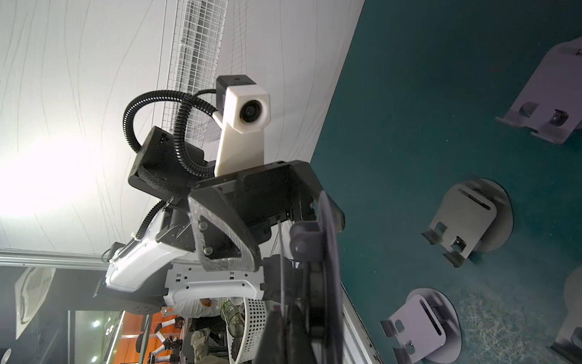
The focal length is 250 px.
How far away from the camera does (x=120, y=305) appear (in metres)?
0.44

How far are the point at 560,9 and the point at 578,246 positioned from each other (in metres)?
0.23

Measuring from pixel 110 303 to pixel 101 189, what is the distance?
0.36m

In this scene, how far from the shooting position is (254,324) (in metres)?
0.84

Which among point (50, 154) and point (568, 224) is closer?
point (568, 224)

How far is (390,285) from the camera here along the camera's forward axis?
0.42 meters

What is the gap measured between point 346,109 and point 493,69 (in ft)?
1.06

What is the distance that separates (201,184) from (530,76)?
0.36 metres

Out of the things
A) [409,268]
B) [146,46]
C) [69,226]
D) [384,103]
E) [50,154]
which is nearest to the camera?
[409,268]

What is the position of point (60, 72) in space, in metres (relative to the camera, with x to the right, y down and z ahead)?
(-0.513, -0.227, 0.533)

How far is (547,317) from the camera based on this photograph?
25.1cm

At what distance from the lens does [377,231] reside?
18.45 inches

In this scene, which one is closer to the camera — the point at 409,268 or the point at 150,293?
the point at 409,268

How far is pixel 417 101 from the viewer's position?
1.425ft

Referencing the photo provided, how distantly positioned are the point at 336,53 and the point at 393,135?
33.4 cm

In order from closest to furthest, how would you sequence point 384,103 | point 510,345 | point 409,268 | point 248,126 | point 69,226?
point 248,126, point 510,345, point 409,268, point 384,103, point 69,226

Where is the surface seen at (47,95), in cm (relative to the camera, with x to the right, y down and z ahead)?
(-55.3, -18.3, 54.4)

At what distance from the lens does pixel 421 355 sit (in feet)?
1.11

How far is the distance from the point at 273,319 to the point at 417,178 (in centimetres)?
39.5

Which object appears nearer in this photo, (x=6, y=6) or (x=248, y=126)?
(x=248, y=126)

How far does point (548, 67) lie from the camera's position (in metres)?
0.27

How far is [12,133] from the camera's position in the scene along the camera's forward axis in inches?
21.93

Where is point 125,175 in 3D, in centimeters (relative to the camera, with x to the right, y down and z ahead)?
(-45.2, -1.9, 66.9)
